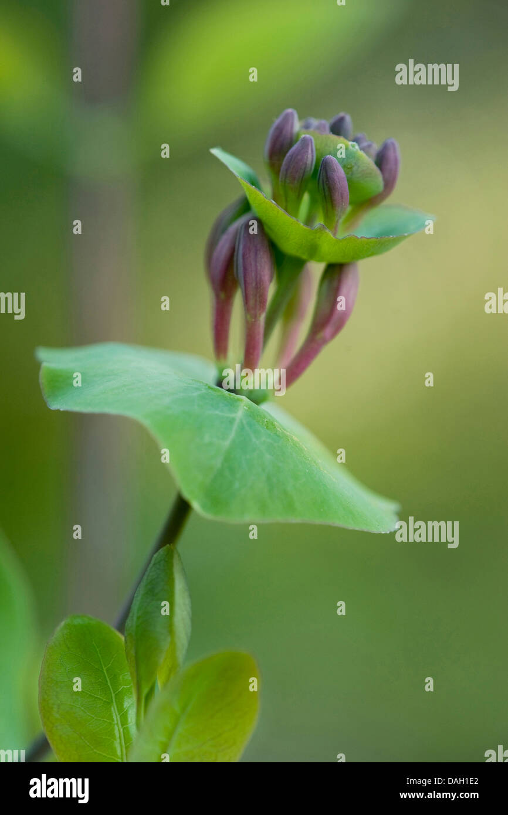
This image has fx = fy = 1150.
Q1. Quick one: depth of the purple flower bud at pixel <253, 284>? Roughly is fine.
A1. 178 millimetres

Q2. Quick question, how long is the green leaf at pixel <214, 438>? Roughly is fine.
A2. 56 millimetres

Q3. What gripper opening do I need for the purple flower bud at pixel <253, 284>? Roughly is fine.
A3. 5 millimetres

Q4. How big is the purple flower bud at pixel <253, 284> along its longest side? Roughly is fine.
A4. 24 millimetres

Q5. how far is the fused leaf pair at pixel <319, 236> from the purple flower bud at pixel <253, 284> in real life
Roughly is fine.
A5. 13 millimetres

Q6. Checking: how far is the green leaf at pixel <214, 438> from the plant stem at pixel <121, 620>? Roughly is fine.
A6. 35 millimetres

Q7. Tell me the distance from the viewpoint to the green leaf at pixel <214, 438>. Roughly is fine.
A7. 160 millimetres

